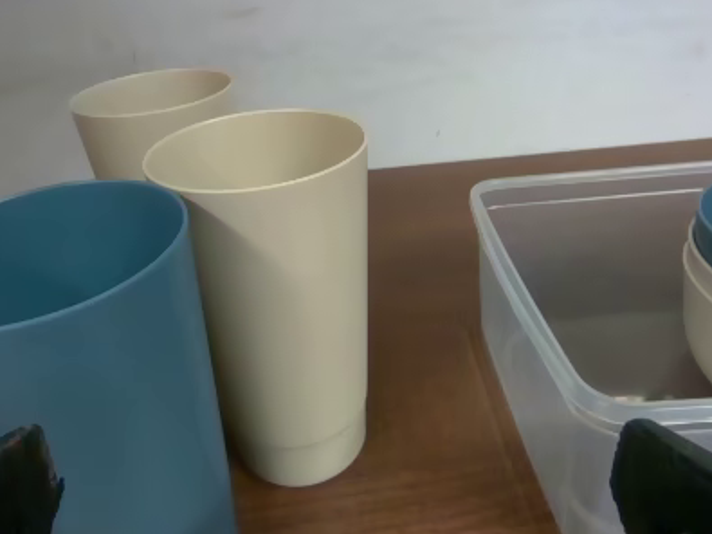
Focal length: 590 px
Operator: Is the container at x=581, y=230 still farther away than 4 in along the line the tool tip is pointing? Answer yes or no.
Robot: Yes.
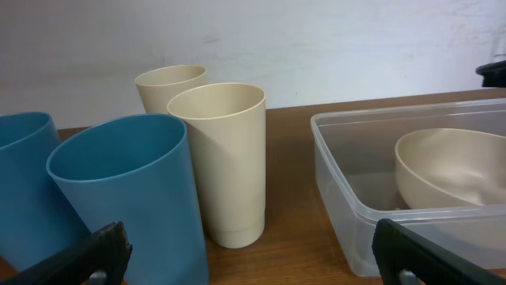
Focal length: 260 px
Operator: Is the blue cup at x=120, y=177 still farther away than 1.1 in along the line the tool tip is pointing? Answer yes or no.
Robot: Yes.
